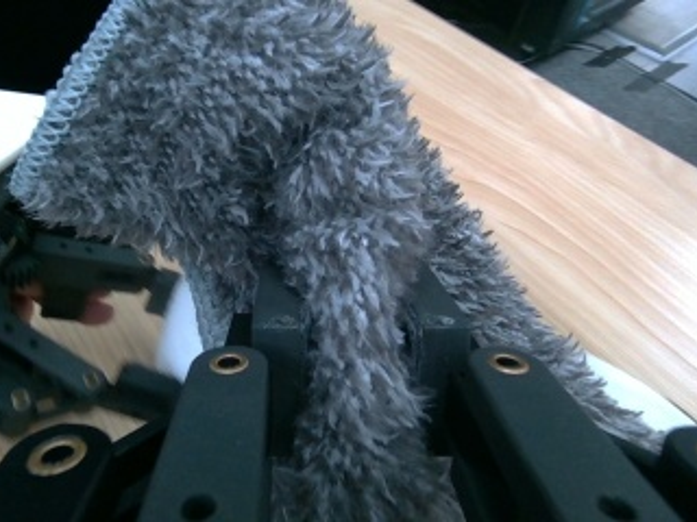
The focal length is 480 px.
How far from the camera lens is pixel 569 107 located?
390 millimetres

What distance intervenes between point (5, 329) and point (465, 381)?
0.513 feet

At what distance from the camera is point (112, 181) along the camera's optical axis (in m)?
0.085

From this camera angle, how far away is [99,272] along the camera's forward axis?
200 mm

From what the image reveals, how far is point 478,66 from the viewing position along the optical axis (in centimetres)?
41.8

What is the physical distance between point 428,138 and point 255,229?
302 millimetres

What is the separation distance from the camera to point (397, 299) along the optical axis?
3.19 inches

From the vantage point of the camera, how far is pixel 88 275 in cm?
19.7

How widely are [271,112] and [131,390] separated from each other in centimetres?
13.7

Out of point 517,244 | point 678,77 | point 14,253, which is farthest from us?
point 678,77

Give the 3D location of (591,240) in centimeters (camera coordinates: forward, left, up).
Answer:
(32.0, -15.5, 1.3)

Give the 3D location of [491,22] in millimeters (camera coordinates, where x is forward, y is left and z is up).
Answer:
(1430, -414, 700)

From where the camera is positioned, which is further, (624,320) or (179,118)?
(624,320)

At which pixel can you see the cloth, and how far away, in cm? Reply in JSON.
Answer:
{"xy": [277, 140], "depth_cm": 8.5}

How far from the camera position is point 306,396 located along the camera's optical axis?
77 mm

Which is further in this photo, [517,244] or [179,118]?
[517,244]

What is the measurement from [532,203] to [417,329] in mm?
285

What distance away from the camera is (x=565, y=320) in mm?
288
